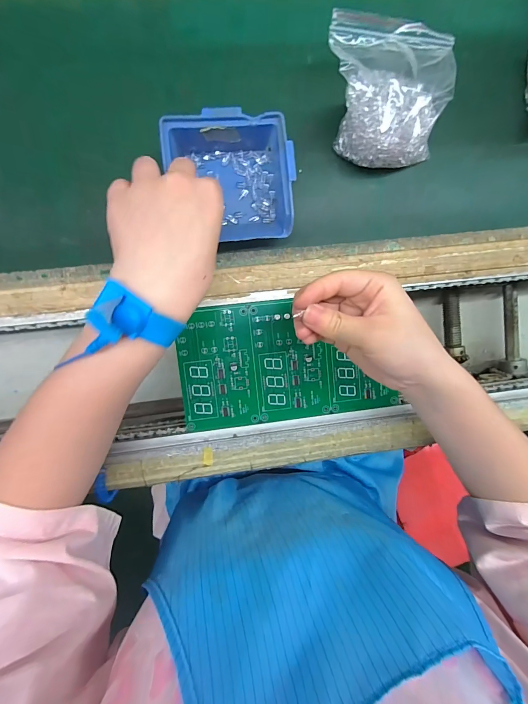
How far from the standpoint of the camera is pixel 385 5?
0.311m

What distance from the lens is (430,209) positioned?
33.1cm

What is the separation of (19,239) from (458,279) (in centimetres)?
43.2

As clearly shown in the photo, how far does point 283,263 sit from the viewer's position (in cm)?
31.6

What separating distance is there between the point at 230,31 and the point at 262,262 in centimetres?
20.7

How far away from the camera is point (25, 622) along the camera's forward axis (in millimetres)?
185

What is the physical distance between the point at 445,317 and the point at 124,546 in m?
0.550

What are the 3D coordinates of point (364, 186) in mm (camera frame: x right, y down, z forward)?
(101, -167, 326)

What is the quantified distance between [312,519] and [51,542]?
0.195 metres

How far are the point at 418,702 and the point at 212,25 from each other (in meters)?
0.513

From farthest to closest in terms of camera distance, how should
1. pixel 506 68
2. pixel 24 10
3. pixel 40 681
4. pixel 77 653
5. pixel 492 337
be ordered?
1. pixel 492 337
2. pixel 506 68
3. pixel 24 10
4. pixel 77 653
5. pixel 40 681

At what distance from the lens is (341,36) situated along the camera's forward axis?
0.263m

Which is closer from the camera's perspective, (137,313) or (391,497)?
(137,313)

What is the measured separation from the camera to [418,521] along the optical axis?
0.664 m

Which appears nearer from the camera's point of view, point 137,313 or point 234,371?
point 137,313

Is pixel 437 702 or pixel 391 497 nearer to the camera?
pixel 437 702

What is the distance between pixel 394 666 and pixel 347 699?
1.12 inches

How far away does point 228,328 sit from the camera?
0.328 m

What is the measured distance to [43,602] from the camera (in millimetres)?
194

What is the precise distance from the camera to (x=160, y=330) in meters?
0.200

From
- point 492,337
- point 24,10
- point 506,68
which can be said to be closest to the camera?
point 24,10

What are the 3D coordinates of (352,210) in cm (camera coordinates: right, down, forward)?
(9.0, -14.3, 32.7)

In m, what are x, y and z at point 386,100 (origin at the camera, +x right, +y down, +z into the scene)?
(0.100, -0.204, 0.263)
